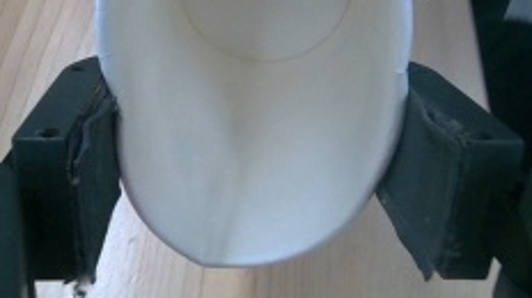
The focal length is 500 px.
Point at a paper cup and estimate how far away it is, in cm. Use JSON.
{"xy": [255, 10], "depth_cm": 13.0}
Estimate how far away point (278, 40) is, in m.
0.133
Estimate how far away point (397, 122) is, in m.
0.092
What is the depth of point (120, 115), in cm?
9.6
